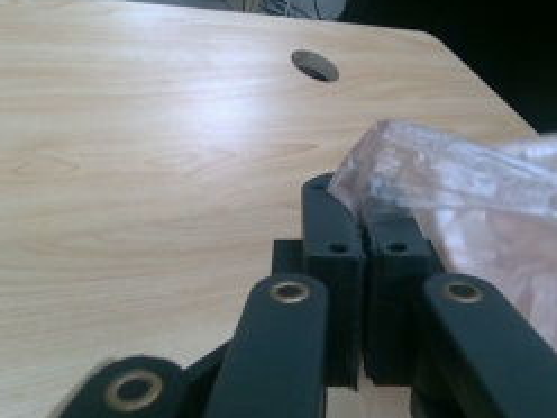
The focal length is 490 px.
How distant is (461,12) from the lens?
123.6cm

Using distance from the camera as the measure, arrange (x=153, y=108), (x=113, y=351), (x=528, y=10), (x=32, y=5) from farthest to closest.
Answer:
(x=528, y=10), (x=32, y=5), (x=153, y=108), (x=113, y=351)

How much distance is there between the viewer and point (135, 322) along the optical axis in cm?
22.8

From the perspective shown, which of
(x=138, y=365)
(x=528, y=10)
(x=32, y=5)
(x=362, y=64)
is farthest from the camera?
(x=528, y=10)

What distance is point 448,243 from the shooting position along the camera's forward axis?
0.10 meters

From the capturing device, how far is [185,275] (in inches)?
9.99

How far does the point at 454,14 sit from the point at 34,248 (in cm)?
128.8

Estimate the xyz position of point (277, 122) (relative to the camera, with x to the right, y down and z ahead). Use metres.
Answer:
(0.000, -0.066, 0.370)

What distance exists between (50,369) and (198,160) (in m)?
0.15

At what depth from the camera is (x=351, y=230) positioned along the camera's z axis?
88 millimetres

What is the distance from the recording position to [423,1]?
132.9 cm

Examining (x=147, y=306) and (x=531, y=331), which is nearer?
(x=531, y=331)

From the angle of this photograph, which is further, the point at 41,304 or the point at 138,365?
the point at 41,304

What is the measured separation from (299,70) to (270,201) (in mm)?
176

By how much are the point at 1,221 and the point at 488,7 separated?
1.25m

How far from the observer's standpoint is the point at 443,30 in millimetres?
1289

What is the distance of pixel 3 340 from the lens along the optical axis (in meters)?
0.20

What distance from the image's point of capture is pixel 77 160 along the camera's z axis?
278 mm

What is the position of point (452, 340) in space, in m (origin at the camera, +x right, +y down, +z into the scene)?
(0.022, 0.017, 0.062)

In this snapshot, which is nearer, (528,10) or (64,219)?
(64,219)

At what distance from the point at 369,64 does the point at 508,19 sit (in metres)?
0.84

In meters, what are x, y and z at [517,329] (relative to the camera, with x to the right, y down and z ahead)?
(0.031, 0.016, 0.063)

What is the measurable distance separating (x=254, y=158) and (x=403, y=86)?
231mm
